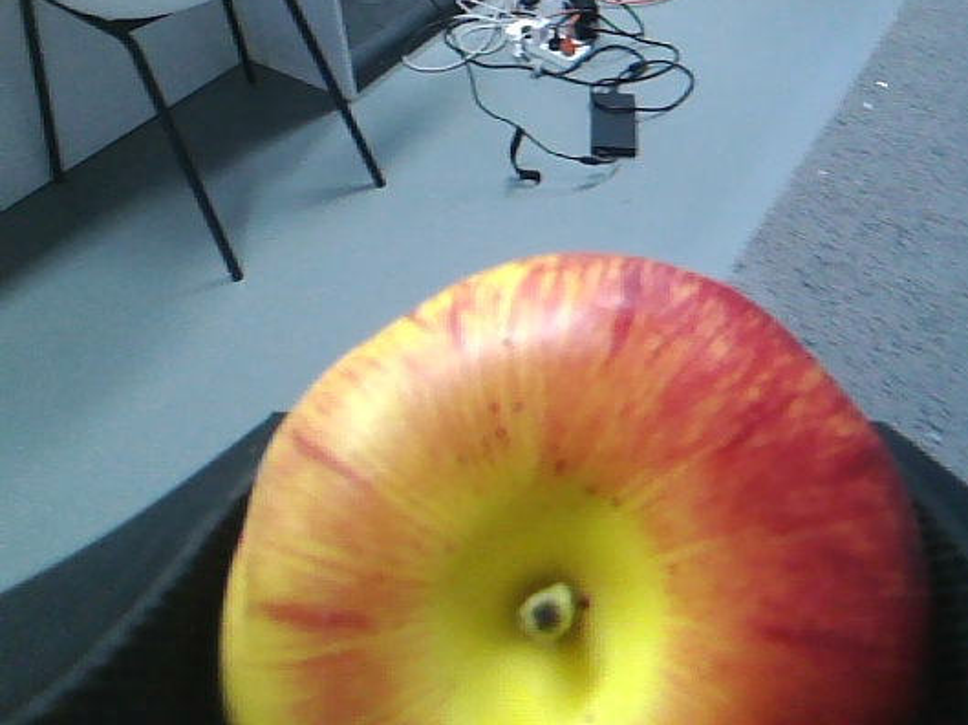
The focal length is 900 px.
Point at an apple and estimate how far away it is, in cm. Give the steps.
Location: (582, 495)
Edges: (255, 488), (903, 488)
Span in the image = 903 - 255 = 648 px
Actual span ≈ 6.2 cm
Distance = focal length · actual span / span in the image = 900 · 6.2 / 648 = 8.6 cm
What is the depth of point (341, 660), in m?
0.08
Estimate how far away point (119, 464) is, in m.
1.40
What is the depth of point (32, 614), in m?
0.08
